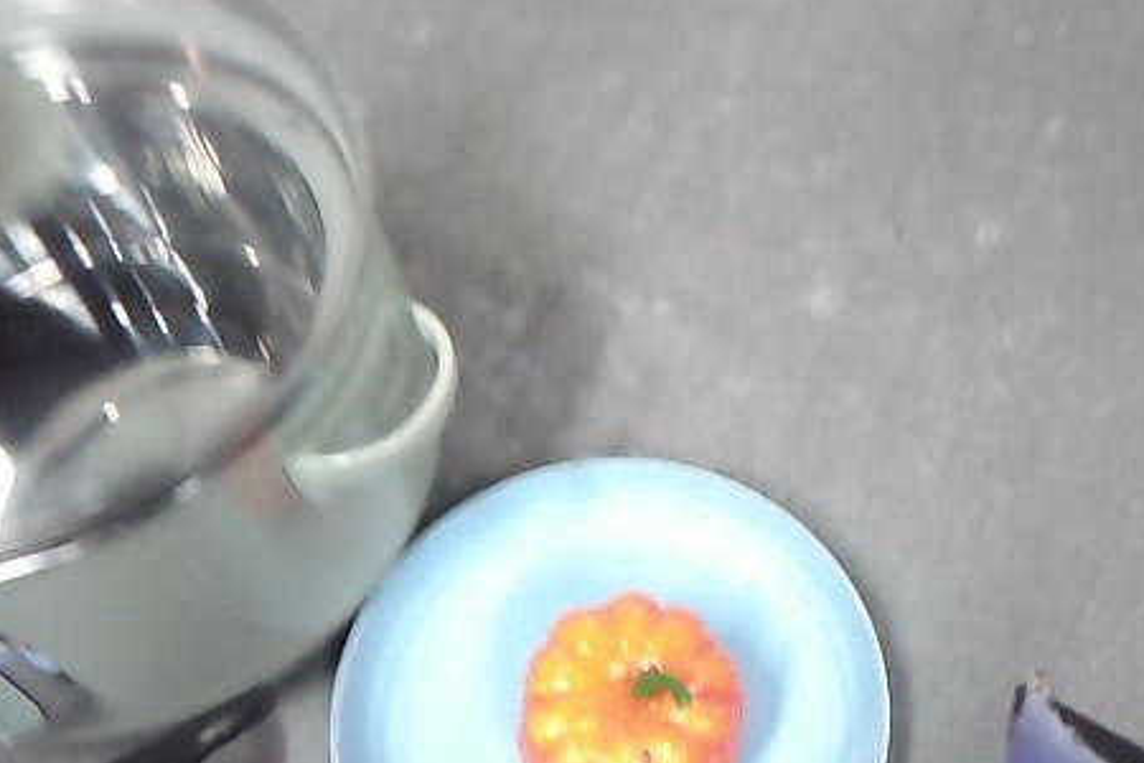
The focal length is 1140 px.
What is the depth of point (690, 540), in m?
0.46
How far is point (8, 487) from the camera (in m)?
0.47
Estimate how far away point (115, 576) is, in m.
0.33
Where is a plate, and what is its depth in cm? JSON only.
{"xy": [791, 652], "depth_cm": 43.6}
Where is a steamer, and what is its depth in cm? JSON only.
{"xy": [197, 573], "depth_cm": 35.3}
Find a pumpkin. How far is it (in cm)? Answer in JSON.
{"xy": [631, 715], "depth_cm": 37.2}
